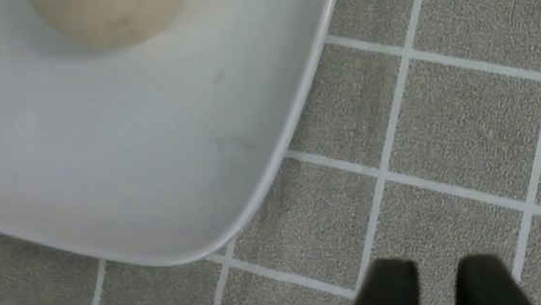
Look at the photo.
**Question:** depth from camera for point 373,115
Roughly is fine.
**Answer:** 29 centimetres.

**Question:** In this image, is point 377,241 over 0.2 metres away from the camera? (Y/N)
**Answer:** Y.

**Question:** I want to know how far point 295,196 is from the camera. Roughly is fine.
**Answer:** 30 centimetres.

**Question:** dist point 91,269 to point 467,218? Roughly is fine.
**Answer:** 14 centimetres.

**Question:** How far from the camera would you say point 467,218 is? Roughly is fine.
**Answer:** 27 centimetres.

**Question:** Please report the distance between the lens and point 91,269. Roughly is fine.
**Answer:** 34 centimetres.

